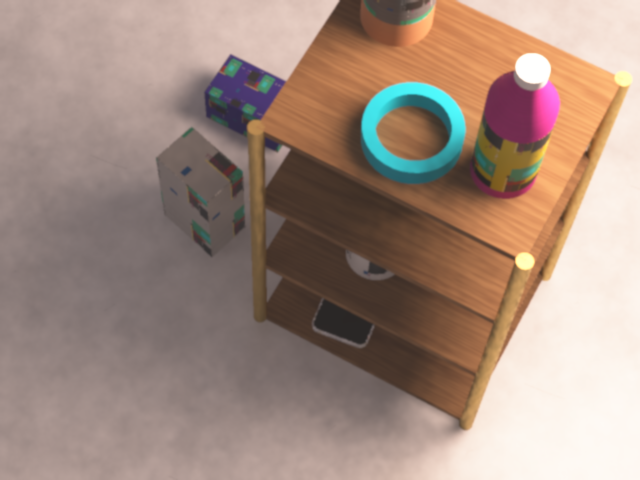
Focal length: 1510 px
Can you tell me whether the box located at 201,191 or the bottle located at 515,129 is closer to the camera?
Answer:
The bottle is nearer the lens.
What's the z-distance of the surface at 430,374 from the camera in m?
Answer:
Roughly 1.93 m.
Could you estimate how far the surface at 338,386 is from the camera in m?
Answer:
About 1.93 m from the camera.
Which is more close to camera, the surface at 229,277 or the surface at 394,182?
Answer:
That's the surface at 394,182.
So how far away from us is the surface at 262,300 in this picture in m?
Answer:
Estimated at 1.90 m.
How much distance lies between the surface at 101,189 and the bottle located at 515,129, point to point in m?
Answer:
Approximately 0.82 m.
